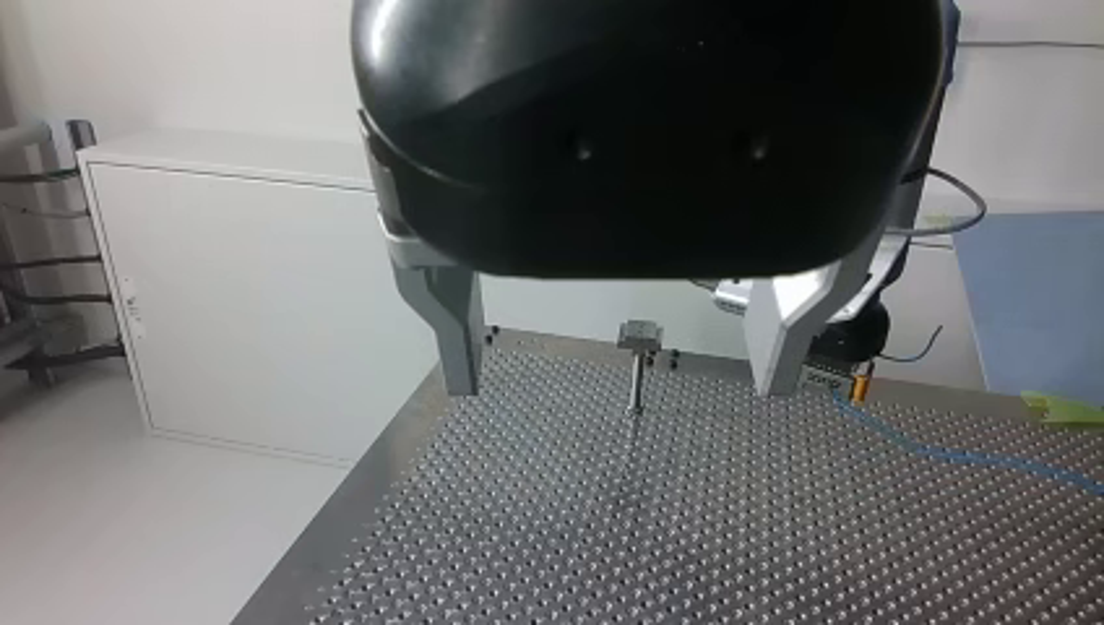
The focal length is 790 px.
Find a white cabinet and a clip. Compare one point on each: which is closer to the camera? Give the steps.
White cabinet: at (246, 313), depth ≈ 173.4 cm
Clip: at (639, 352), depth ≈ 80.8 cm
Comparison: 80.8 < 173.4
Closer to the camera: clip
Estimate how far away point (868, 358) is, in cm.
63.9
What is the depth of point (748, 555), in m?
0.68
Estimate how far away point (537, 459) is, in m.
0.80
